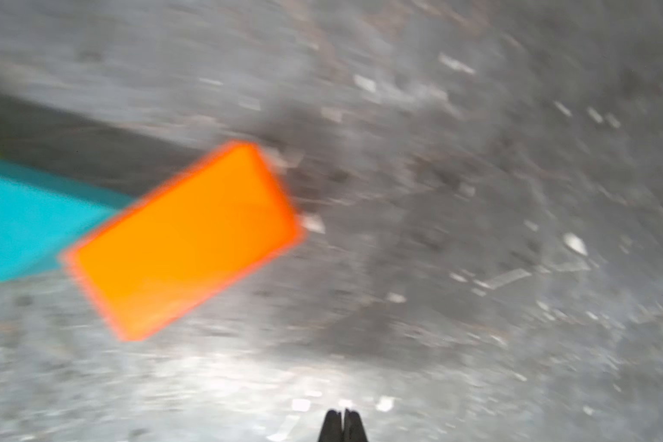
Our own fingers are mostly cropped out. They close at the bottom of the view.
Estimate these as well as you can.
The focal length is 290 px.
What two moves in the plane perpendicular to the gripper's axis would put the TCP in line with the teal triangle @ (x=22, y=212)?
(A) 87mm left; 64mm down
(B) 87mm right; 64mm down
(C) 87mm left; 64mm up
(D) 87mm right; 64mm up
C
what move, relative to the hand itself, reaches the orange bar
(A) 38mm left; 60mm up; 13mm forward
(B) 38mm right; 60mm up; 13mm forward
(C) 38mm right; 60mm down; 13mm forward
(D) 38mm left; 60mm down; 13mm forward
A
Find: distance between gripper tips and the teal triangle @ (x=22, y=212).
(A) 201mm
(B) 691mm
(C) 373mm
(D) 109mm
D
